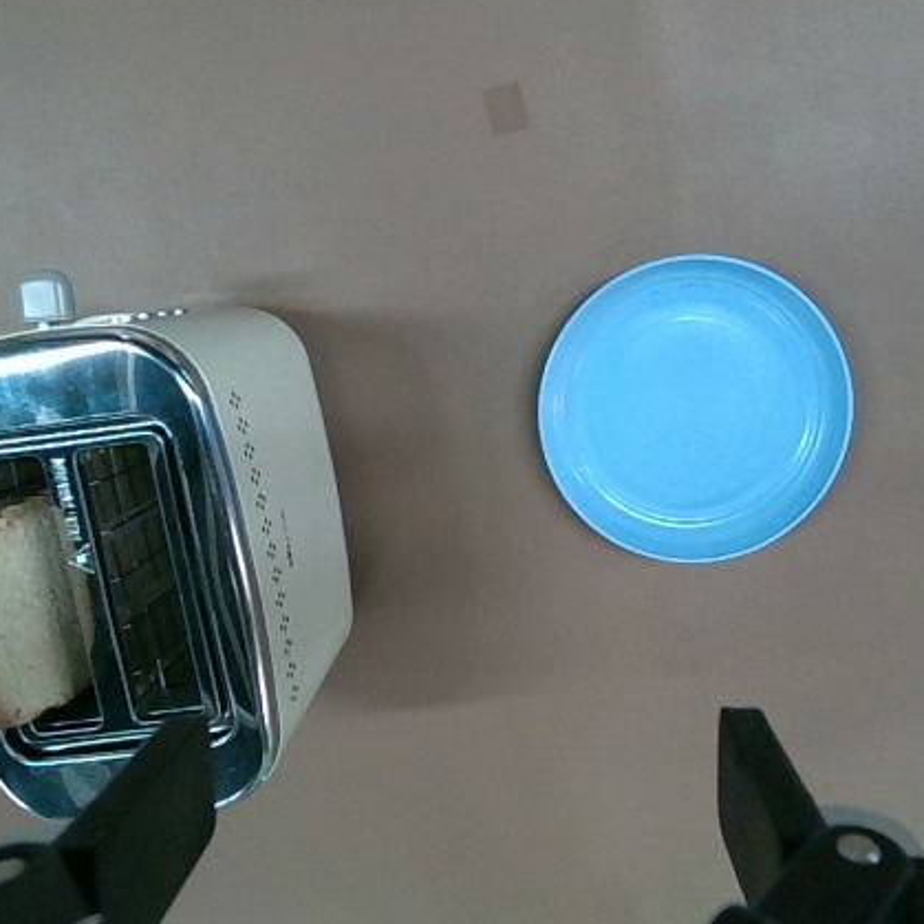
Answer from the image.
If this image were projected onto a see-through screen, is the toaster on the left or right for viewers on the projector's side?
A: right
B: left
B: left
If I add a logo on one half, which half makes it overlap the blue plate seen at (697, 382), right or left?
A: right
B: left
A: right
